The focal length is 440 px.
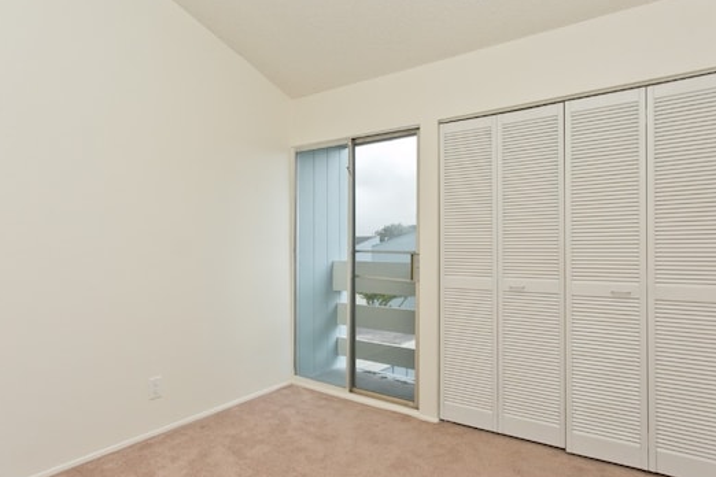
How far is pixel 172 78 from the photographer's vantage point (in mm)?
2895

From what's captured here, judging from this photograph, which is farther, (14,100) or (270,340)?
(270,340)

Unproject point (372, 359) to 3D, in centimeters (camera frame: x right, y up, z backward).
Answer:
(11, -95, -343)

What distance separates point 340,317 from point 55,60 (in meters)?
2.51

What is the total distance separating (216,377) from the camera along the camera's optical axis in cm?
313

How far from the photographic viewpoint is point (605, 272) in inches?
95.9

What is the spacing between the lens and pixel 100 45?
99.1 inches

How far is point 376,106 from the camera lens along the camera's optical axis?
130 inches

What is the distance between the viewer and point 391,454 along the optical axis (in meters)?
2.45

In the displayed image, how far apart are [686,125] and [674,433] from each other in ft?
5.01

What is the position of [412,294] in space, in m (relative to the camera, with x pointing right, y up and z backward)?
(0.39, -0.41, -3.21)

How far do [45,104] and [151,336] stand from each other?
1.43 m

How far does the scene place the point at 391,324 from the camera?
3333 mm

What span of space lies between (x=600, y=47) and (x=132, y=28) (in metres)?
2.67

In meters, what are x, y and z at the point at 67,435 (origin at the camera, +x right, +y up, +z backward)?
(-1.56, -1.06, -2.30)

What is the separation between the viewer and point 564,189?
257 centimetres

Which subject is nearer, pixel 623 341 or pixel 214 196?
pixel 623 341

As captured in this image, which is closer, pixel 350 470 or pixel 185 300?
pixel 350 470

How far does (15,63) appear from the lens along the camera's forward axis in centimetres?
217

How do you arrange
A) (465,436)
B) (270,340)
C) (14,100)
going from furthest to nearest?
1. (270,340)
2. (465,436)
3. (14,100)

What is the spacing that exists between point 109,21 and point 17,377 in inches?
78.9

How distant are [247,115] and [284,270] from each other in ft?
4.21

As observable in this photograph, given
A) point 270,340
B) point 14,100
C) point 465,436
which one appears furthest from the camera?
point 270,340
